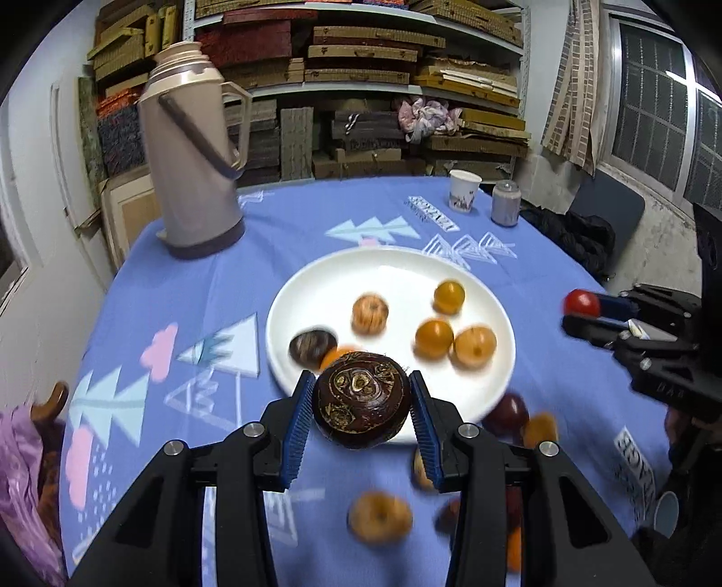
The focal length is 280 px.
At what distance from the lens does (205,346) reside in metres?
0.282

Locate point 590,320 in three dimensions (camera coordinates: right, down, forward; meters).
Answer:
(0.146, 0.008, 0.133)

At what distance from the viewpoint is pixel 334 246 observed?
43.6cm

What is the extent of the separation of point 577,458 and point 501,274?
0.296m

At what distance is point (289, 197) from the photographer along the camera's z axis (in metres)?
0.584

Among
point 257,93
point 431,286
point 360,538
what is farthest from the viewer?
point 257,93

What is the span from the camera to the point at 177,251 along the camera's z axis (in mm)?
408

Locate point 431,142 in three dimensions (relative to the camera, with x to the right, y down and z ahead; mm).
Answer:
(353, -843, 1214)

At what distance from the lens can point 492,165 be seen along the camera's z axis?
138.5cm

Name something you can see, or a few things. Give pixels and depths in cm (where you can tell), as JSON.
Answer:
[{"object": "dark brown water chestnut", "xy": [361, 400]}, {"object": "beige thermos", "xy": [192, 154], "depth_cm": 30.7}, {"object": "paper cup", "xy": [464, 190], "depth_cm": 53.1}, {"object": "counter", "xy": [181, 280], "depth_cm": 37.2}, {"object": "white plate", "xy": [393, 267], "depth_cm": 36.6}, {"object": "small jar", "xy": [506, 202], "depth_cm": 49.4}]

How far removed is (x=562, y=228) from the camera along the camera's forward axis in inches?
39.64

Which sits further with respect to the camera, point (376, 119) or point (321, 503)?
point (376, 119)

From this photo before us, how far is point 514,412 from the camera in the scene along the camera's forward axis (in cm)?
20.0

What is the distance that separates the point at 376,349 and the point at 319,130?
153.4cm

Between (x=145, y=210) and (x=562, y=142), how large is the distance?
7.301ft

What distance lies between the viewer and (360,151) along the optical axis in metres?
1.285

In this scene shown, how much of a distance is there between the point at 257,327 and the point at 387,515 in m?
0.241

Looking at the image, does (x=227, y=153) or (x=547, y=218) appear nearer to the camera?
(x=227, y=153)
